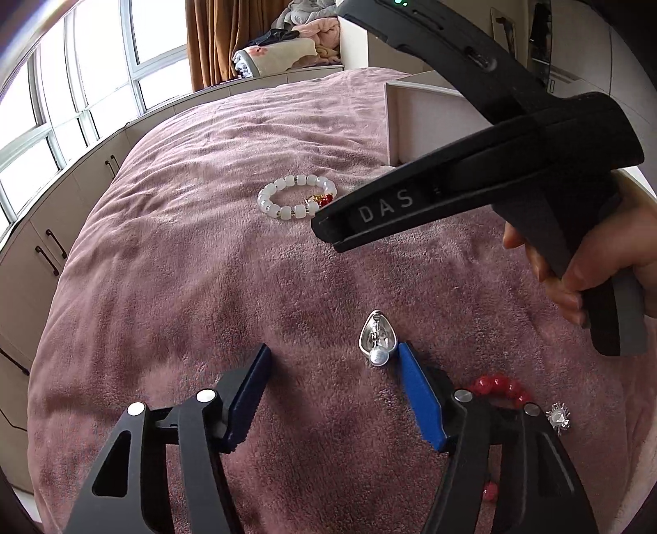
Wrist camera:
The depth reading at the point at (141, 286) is 14.3 centimeters.
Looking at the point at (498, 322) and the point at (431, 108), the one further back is the point at (431, 108).
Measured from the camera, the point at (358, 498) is 7.6 centimeters away.
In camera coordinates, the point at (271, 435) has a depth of 9.5 centimeters.
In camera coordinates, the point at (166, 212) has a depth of 19.3 centimeters.
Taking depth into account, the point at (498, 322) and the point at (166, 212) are 27.6 centimeters apart.
